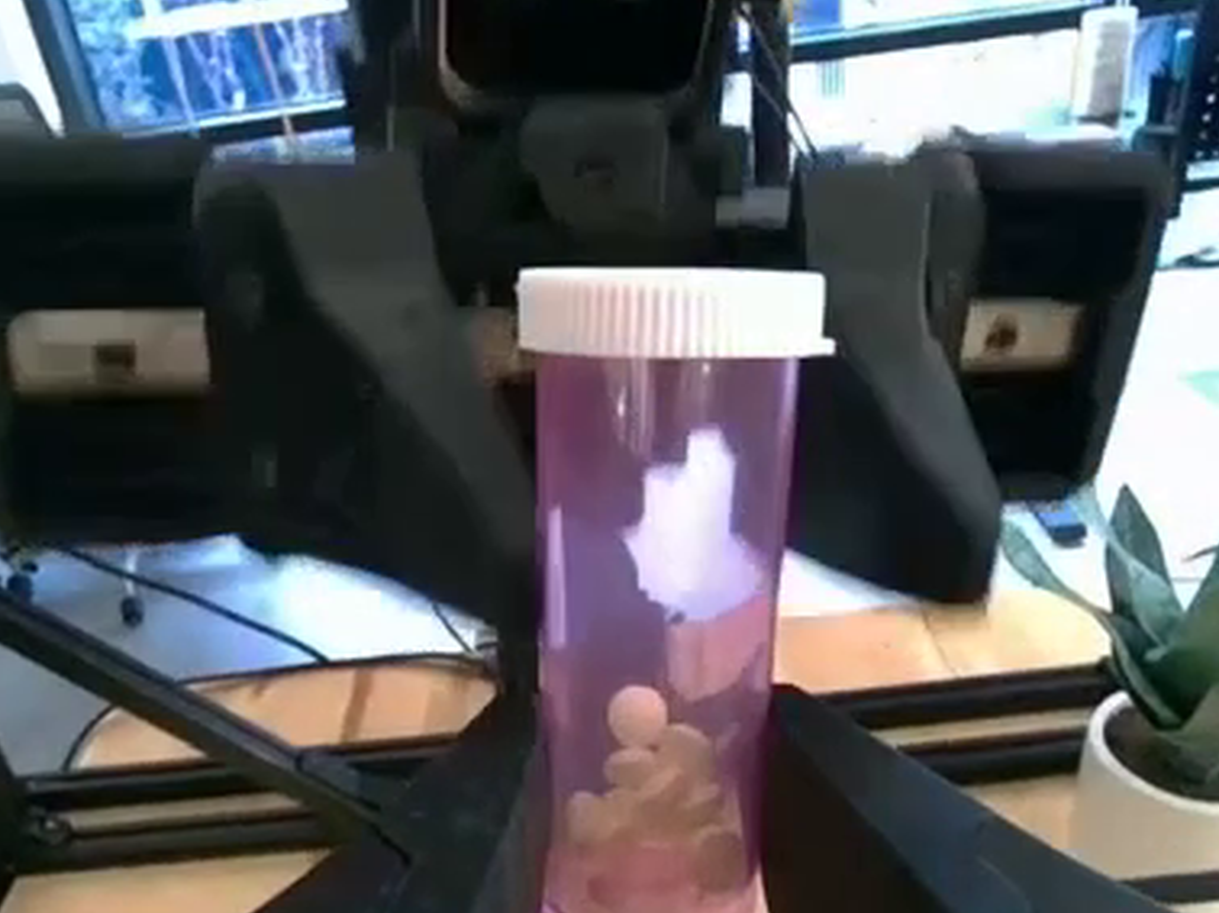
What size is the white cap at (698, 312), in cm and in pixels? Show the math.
True size ≈ 2.5 cm
Edges: (520, 312), (820, 312)
Apparent size = 820 - 520 = 300 px
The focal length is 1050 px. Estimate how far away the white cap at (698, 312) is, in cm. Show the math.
Depth = focal length × true size / apparent size = 1050 × 2.5 / 300 = 8.8 cm
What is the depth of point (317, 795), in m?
0.610
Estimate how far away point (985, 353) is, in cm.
16.7
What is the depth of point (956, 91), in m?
3.271
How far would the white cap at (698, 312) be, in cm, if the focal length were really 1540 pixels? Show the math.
Depth = focal length × true size / apparent size = 1540 × 2.5 / 300 = 12.8 cm
